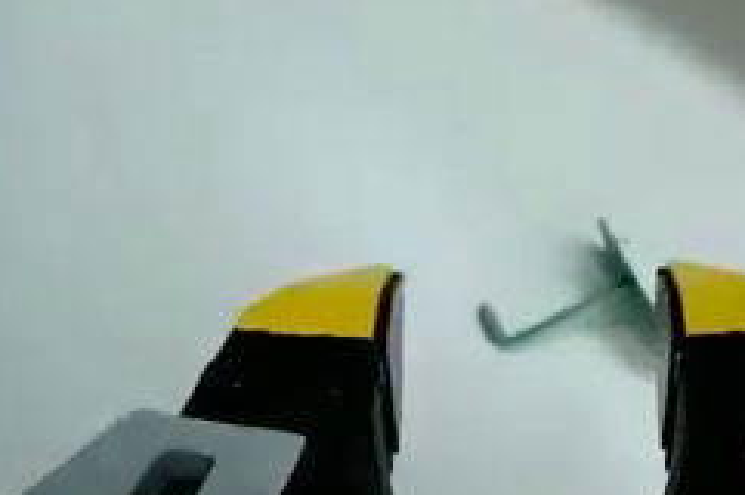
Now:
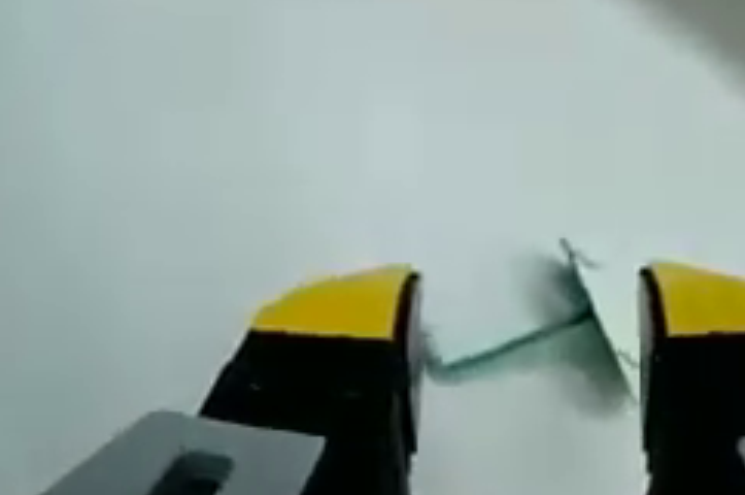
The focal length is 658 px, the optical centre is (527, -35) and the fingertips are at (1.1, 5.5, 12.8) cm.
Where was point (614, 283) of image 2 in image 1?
[643, 258]
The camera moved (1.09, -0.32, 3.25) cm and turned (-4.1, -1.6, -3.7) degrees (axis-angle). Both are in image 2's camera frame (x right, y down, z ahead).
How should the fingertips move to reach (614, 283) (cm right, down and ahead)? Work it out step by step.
In image 1: (643, 258)
Lens distortion: large, but it has little effect on this depth
Corrected for the turn = (643, 258) rotated by (4.1, 1.6, 3.7) degrees = (641, 212)
Disparity in y = 212 − 283 = -71 px
Pixels from centre = 212 − (-35) = 247 px
Depth = (focal length × move down − pixels from centre × move ahead) / disparity = (658 × (-0.32) − 247 × 3.25) / (-71) = (-210.56 − 802.75) / (-71) = -1013.31 / (-71) = 14.3 cm
Right of the camera ≈ 2.1 cm
Down from the camera ≈ 7.6 cm
Offset = (right, down, depth) − fingertips = (2.1, 7.6, 14.3) − (1.1, 5.5, 12.8) = (1.0, 2.1, 1.5) cm
Between the fingers? no
